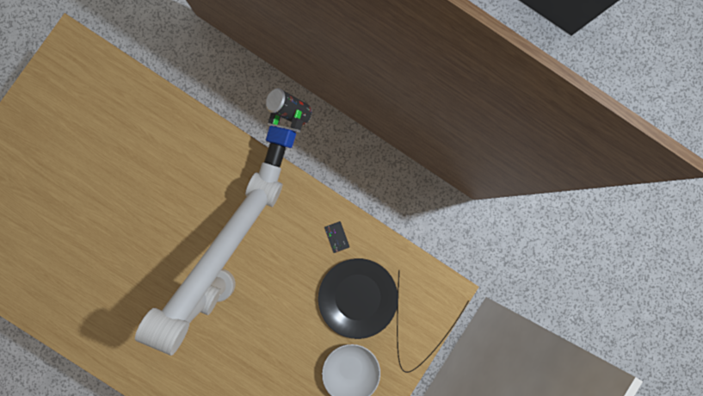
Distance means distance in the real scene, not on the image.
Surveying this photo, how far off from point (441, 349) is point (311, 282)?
927mm

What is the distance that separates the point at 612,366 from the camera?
102.7cm

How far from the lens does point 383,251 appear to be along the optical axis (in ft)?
4.089

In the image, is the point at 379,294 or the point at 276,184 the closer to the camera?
the point at 276,184

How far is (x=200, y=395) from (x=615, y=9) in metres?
2.380

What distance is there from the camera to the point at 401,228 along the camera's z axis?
1.871m

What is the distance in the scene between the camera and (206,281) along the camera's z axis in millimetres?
912

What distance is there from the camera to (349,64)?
4.127 feet

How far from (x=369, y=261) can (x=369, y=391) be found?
376mm

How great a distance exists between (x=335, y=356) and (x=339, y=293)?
0.603ft

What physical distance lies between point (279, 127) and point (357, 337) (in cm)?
65.1

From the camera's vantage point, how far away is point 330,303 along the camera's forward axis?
1.224m

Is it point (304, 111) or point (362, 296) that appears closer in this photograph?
point (304, 111)

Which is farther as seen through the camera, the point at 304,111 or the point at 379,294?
the point at 379,294

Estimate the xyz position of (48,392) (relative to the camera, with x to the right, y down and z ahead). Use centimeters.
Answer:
(-132.0, 84.9, 177.0)

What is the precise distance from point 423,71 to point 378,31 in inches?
5.81

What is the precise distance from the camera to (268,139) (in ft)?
3.690

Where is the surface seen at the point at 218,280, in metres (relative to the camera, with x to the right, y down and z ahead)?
(-0.375, 0.233, 1.155)

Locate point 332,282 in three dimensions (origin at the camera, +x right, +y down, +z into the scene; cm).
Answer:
(-5.7, 25.4, 122.4)

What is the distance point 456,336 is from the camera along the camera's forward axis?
6.113 ft

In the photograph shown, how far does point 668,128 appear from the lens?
1950mm
